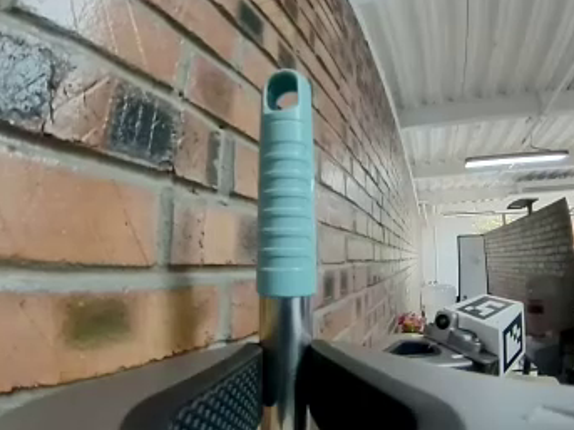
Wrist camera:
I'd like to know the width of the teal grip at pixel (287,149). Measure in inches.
0.8
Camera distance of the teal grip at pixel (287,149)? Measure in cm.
10.0
